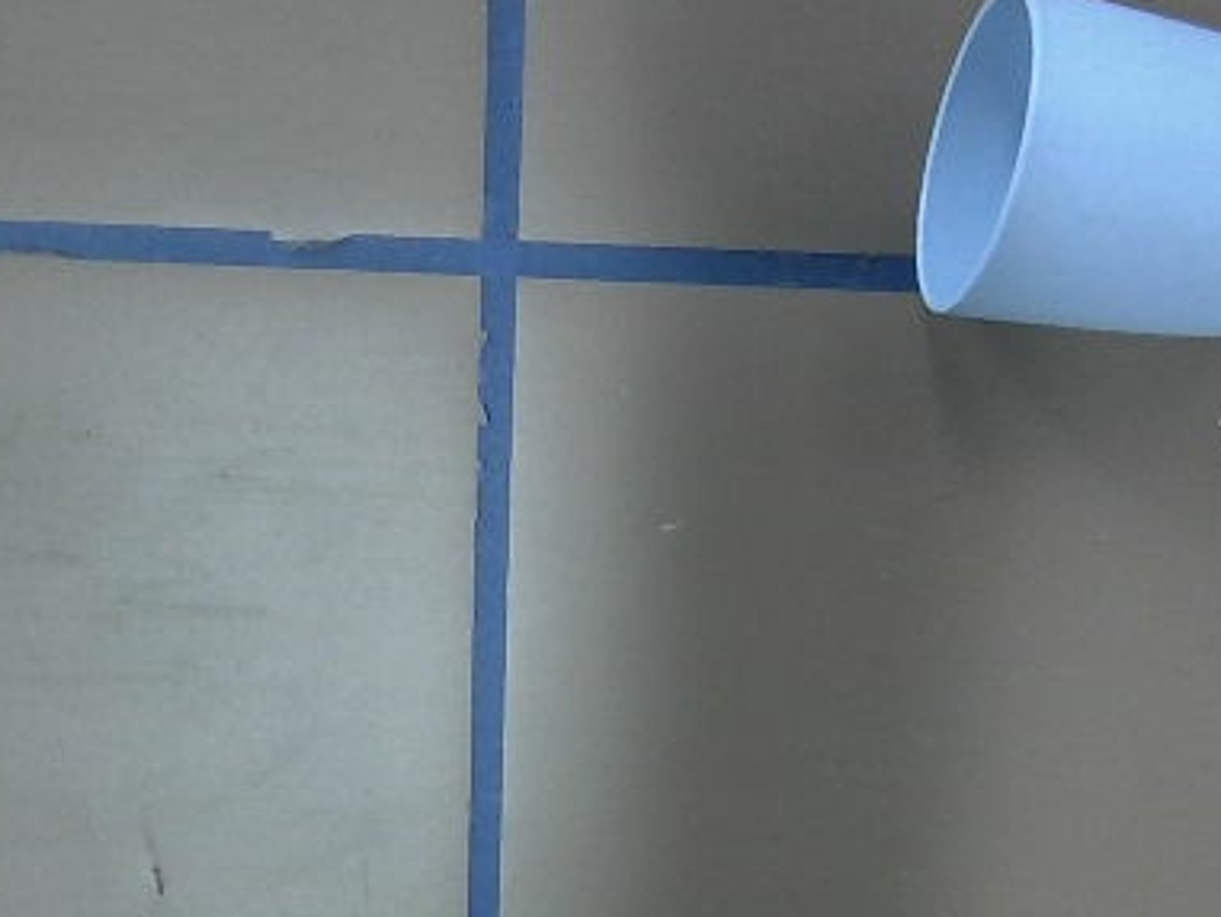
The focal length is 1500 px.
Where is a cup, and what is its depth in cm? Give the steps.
Position in the image: (1139, 174)
Edges: (1143, 332), (1218, 34)
Span in pixels = √((1218 - 1143)² + (332 - 34)²) = 307 px
Physical span ≈ 6.9 cm
Distance = focal length × physical span / span in pixels = 1500 × 6.9 / 307 = 33.7 cm
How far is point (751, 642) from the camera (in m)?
0.44
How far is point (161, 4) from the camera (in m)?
0.40
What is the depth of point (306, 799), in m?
0.46
